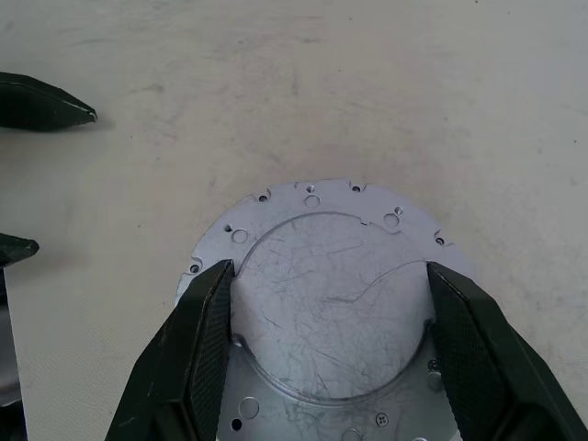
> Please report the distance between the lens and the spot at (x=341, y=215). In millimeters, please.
112 mm
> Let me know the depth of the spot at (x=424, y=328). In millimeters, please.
94 mm
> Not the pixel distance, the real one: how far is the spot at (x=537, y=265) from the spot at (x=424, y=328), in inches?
3.3 in
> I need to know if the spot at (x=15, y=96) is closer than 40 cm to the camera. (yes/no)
Yes
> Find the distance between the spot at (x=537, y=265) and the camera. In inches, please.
5.7 in
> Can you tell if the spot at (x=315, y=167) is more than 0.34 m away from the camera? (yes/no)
No
